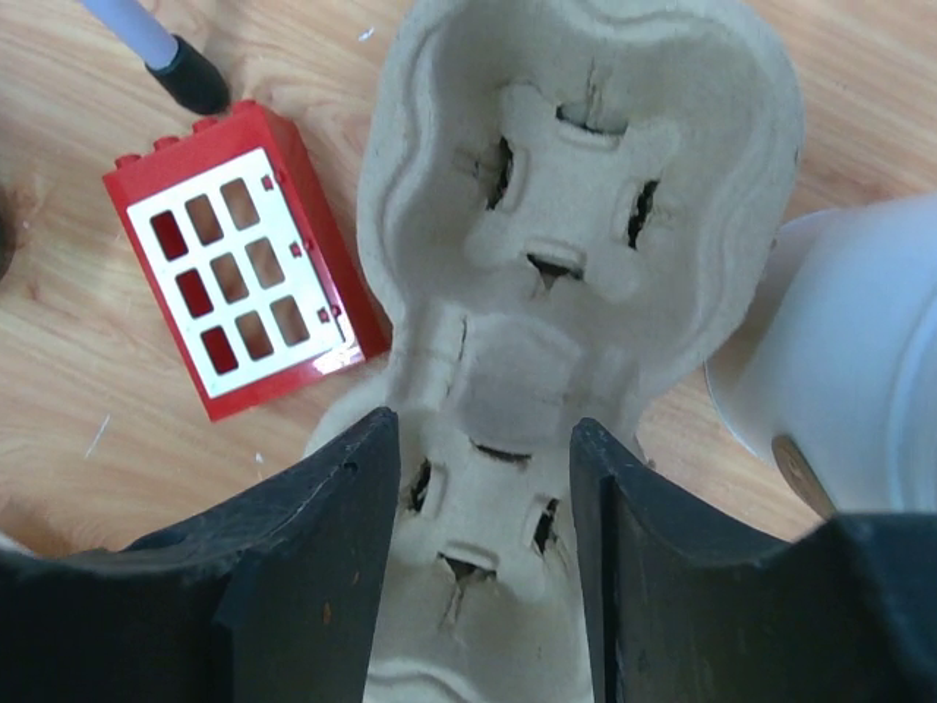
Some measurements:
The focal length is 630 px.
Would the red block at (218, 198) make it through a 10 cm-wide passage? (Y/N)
Y.

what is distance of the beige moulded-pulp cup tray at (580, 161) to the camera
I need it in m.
Its depth is about 0.197 m.

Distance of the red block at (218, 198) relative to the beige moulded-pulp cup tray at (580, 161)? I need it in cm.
Straight line: 12.5 cm.

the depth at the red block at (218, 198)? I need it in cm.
Maybe 21.6 cm.

